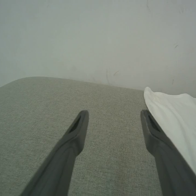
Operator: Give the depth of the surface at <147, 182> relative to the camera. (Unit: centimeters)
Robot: 16.4 centimeters
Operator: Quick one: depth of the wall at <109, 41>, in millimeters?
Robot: 489 millimeters
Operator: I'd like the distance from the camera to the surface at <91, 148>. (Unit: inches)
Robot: 8.2 inches
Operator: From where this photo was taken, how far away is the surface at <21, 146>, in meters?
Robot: 0.222 meters
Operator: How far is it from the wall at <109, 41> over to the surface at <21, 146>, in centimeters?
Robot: 41.9 centimeters
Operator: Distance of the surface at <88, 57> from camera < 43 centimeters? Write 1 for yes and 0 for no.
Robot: 0
